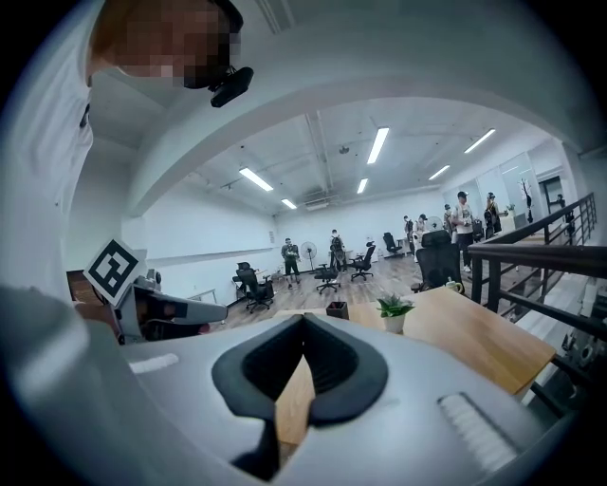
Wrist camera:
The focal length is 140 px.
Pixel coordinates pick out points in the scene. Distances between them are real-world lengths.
the spot at (389, 147) distance from the spot at (330, 196) = 2.71 meters
the spot at (431, 208) depth from viewpoint = 4.64 meters
the spot at (281, 177) depth from viewpoint = 3.92 meters
distance between the spot at (356, 289) and the spot at (431, 208) = 4.95 meters
estimated 3D distance, the spot at (248, 172) to the spot at (354, 231) = 4.27 meters
